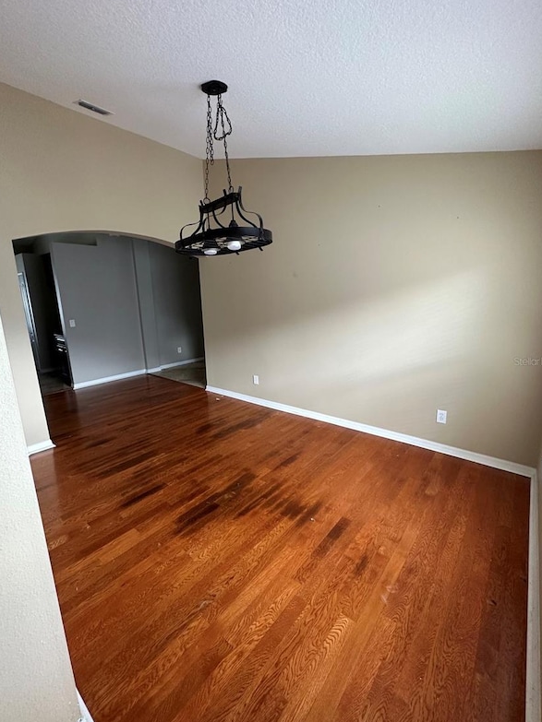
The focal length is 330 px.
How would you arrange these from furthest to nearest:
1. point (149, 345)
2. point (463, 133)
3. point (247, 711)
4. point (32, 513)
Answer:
point (149, 345) → point (463, 133) → point (247, 711) → point (32, 513)

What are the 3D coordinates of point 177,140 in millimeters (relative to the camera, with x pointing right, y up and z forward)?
(-1016, 2398, 3567)

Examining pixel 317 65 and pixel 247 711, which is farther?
pixel 317 65

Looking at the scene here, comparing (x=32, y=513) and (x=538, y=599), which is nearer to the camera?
(x=32, y=513)

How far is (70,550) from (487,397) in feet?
11.2

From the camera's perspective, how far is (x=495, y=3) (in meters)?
1.18

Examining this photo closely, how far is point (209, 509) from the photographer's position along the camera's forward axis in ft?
8.05

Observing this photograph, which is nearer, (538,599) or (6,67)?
(538,599)

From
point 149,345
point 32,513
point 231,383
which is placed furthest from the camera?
point 149,345

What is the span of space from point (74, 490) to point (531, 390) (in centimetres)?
384

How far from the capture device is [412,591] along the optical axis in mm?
1792

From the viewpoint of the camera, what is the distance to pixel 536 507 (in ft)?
7.68

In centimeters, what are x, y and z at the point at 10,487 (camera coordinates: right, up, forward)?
(-71, -34, 88)

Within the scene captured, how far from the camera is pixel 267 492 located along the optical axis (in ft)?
8.70

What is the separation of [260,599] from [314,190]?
3607mm

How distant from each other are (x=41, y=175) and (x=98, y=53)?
4.91 feet

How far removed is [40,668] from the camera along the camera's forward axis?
997 millimetres

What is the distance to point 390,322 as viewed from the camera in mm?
3318

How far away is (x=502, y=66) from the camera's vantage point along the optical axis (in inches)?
59.2

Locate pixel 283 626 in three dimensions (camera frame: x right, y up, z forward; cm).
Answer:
(6, -129, 160)

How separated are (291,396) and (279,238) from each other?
194cm

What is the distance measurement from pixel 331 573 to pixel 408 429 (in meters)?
1.90

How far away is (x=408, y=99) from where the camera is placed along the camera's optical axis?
1.94 metres
